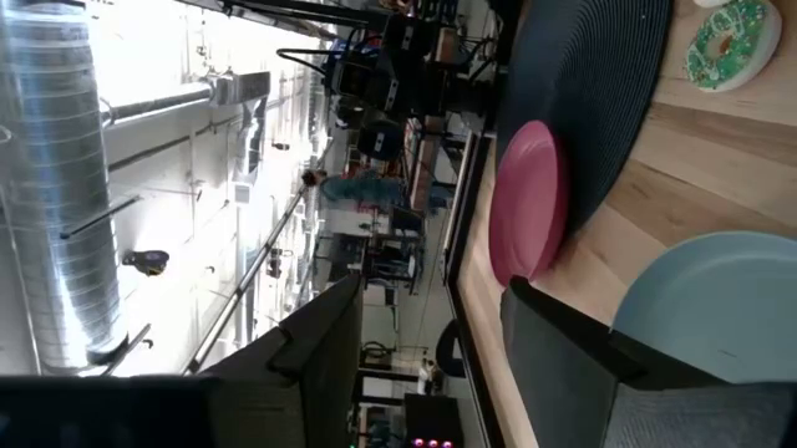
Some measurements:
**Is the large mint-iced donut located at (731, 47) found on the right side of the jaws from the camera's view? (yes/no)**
yes

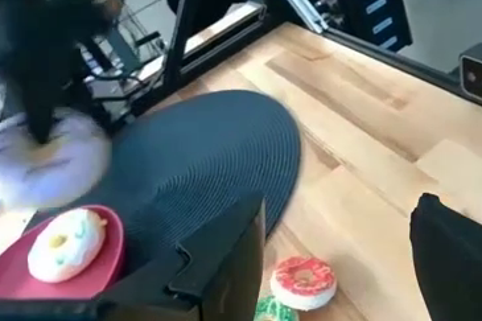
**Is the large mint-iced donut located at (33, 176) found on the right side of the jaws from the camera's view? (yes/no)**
no

